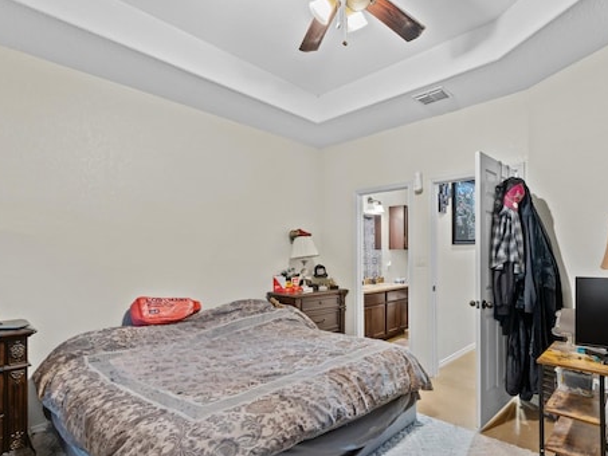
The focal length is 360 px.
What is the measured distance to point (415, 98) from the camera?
3210mm

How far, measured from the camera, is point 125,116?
3.27 m

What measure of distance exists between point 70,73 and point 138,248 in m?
1.41

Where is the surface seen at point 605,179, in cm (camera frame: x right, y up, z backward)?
(204, 33, -221)

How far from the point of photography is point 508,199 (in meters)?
2.55

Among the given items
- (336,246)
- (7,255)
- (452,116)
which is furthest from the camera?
(336,246)

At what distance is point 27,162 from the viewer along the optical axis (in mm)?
2845

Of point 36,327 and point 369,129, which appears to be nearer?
point 36,327

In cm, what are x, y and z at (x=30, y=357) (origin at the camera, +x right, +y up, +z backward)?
(-191, -93, -275)

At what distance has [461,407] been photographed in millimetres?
2830

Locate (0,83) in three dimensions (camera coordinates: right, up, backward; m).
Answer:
(-2.03, 0.97, -2.79)

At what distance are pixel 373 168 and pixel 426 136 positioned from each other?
0.72 meters

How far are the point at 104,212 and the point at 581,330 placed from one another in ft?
11.3

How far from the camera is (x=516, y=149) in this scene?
2.96 meters

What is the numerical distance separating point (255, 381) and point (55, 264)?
1916mm

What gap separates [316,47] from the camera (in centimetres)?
239

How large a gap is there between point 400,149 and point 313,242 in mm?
1518

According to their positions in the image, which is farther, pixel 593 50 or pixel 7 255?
pixel 7 255

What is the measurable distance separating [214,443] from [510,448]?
1979 mm

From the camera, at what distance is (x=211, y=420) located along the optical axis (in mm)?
1490

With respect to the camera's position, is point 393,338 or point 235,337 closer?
point 235,337

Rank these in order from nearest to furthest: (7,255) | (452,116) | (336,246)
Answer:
(7,255) < (452,116) < (336,246)

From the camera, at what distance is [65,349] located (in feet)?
8.08
